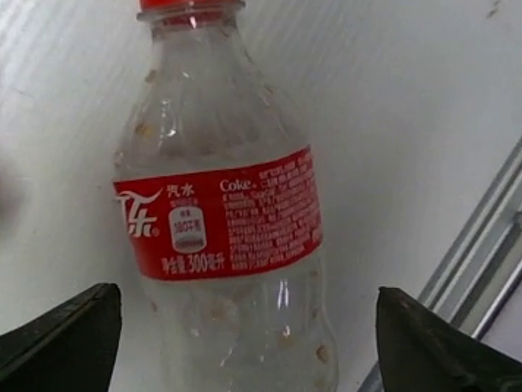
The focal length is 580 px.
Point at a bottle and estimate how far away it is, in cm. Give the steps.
Pixel: (213, 162)
Edge pixels: (124, 211), (314, 184)
Apparent span = √((314 − 124)² + (211 − 184)²) = 192 px
Real span ≈ 5.6 cm
Depth = focal length × real span ÷ apparent span = 580 × 5.6 ÷ 192 = 16.9 cm
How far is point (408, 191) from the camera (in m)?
0.234
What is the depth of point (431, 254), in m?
0.247
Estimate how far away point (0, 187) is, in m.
0.192
